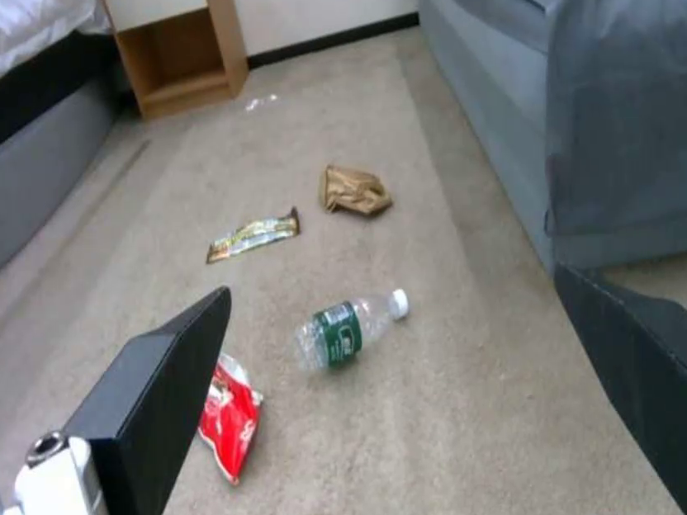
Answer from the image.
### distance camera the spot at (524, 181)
roughly 61.2 centimeters

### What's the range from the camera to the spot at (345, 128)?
roughly 120.8 centimeters

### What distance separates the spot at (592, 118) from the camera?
roughly 44.7 centimeters

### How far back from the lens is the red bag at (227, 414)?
roughly 53.7 centimeters

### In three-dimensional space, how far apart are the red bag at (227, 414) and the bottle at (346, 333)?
roughly 17.3 centimeters

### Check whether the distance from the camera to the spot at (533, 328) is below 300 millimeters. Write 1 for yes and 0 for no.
0

